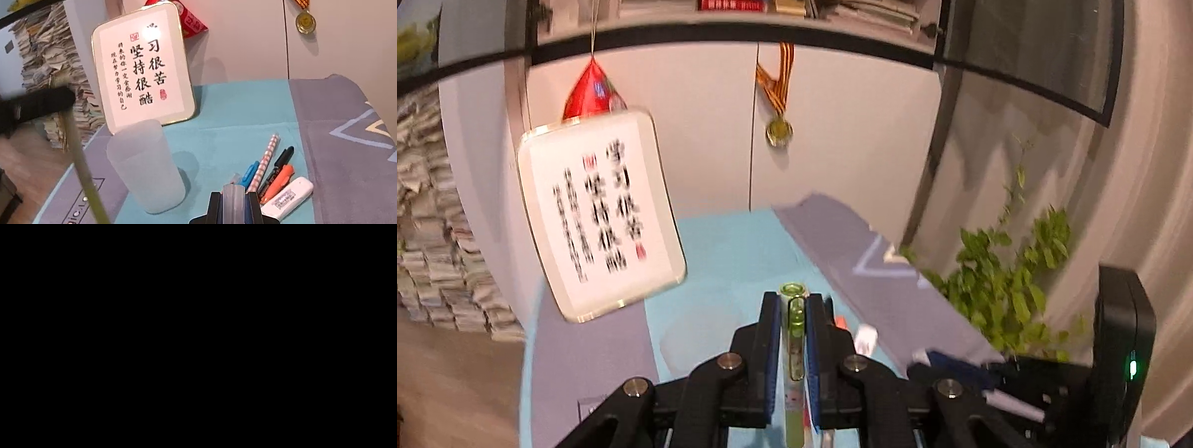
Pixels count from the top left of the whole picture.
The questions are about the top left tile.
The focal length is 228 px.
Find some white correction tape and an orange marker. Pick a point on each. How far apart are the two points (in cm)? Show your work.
White correction tape: pixel (287, 198), depth: about 24.0 cm
Orange marker: pixel (276, 182), depth: about 26.7 cm
Difference in the image plane: about 1.5 cm
Depth difference = 26.7 - 24.0 = 2.7 cm
Distance = sqrt(difference in the image plane^2 + depth difference^2) = sqrt(1.5^2 + 2.7^2) = 3.1 cm
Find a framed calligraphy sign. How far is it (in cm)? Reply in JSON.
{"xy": [146, 72], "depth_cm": 39.9}
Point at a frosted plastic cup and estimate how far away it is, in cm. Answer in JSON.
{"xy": [146, 168], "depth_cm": 22.3}
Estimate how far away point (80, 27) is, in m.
0.622
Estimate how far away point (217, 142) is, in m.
0.363
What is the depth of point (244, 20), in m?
0.587
